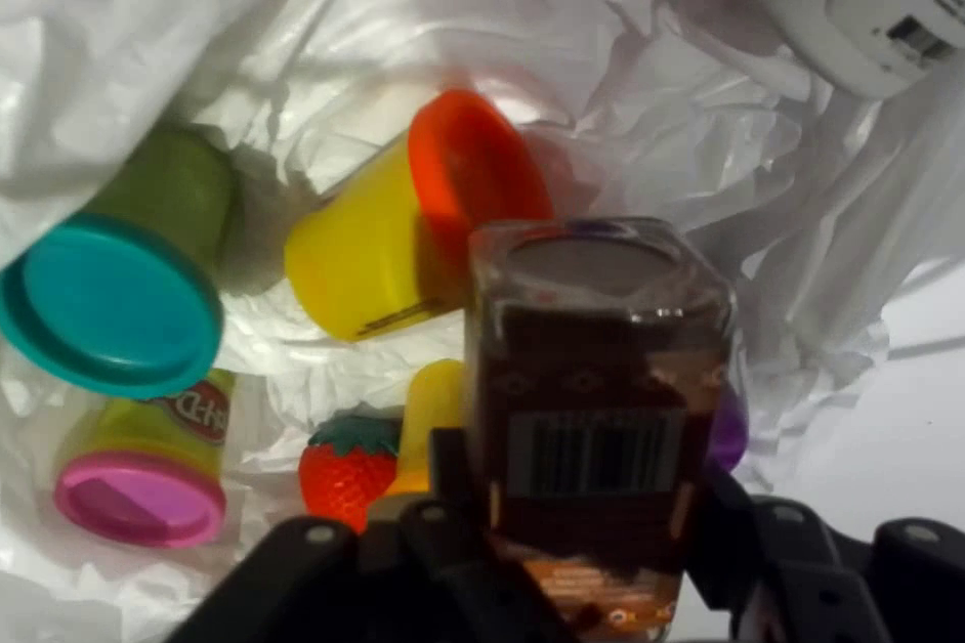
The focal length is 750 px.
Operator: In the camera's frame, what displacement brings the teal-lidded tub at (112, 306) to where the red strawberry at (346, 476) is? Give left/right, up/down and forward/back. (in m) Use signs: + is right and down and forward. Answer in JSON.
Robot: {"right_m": 0.042, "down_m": 0.049, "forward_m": 0.082}
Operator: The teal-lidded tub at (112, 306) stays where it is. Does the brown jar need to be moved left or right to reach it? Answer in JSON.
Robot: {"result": "left"}
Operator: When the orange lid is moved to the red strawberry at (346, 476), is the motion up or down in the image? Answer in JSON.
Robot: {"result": "down"}
